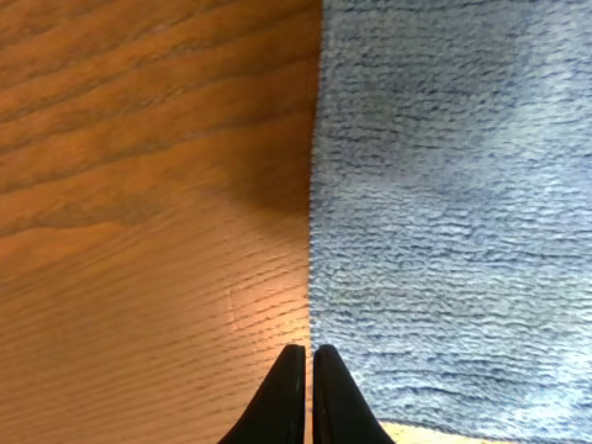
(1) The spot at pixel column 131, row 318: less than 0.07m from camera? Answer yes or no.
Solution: No.
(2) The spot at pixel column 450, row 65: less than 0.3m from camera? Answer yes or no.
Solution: Yes.
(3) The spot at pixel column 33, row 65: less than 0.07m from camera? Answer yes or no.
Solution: No.
